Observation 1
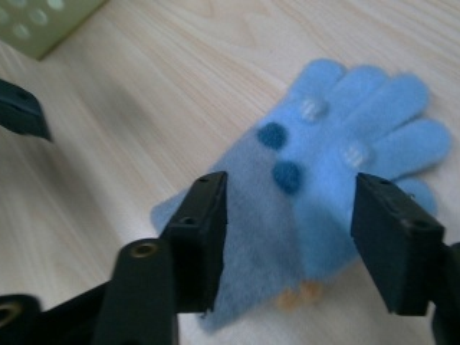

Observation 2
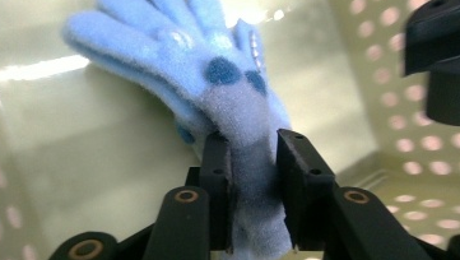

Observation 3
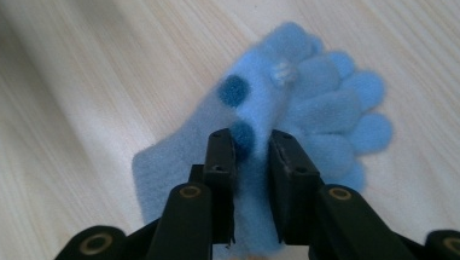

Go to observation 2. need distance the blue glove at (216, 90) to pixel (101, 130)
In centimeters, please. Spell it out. Seven centimetres
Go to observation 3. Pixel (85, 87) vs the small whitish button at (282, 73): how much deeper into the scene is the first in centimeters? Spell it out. Seven centimetres
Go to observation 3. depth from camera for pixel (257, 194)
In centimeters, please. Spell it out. Nine centimetres
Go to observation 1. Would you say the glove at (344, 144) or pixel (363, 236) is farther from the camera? The glove at (344, 144)
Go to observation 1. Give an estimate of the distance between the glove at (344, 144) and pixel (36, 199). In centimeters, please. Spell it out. Nineteen centimetres
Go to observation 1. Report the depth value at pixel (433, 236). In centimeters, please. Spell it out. Six centimetres
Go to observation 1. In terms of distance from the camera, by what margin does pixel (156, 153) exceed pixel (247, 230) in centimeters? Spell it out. Five centimetres
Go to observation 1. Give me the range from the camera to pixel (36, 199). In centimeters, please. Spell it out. Twenty-one centimetres
